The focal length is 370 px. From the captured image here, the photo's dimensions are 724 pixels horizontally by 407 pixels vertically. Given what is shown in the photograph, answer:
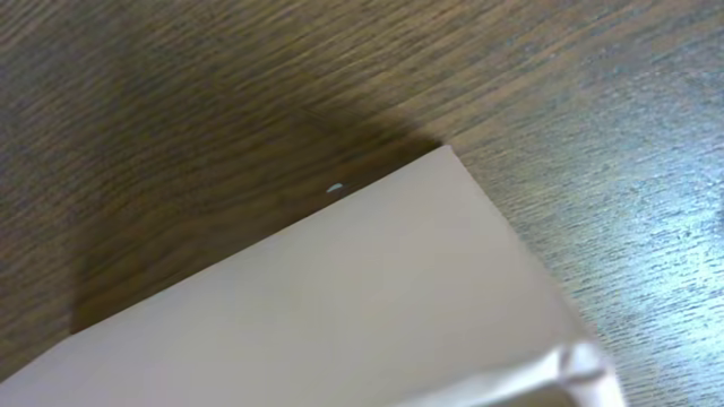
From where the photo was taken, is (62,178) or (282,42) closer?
(282,42)

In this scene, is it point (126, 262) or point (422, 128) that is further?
point (126, 262)

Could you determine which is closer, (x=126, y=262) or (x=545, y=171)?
(x=545, y=171)

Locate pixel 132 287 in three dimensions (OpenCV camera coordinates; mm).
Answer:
(-95, 36, 153)

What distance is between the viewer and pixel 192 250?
5.65 inches

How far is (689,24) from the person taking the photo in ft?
0.34

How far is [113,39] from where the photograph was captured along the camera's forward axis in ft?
0.41

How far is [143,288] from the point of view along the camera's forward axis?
5.99 inches

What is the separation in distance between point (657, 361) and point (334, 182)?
0.13 metres

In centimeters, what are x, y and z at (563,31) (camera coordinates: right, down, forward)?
(6.0, -5.0, 10.7)

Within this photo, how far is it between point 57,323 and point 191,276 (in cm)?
7.6

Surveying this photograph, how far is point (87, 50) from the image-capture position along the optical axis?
127 millimetres

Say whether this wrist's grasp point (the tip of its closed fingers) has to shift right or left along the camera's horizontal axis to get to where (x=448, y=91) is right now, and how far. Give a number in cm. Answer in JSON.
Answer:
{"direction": "right", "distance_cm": 2.9}

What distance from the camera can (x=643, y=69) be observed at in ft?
0.35

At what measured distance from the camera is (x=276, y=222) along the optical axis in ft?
0.44

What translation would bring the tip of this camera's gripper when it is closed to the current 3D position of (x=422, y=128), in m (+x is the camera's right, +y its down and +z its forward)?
(0.021, -0.059, 0.025)

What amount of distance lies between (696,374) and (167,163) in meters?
0.21

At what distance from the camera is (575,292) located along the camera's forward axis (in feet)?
0.42

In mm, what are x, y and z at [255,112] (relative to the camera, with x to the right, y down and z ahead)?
(-35, -31, 125)

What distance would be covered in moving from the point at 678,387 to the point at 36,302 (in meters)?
0.26

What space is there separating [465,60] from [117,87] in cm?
12.0

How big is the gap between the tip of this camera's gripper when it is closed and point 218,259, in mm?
74

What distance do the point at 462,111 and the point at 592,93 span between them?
39mm

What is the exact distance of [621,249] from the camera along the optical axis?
122mm

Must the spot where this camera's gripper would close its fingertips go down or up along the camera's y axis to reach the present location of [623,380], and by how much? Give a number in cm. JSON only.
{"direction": "down", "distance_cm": 3.2}
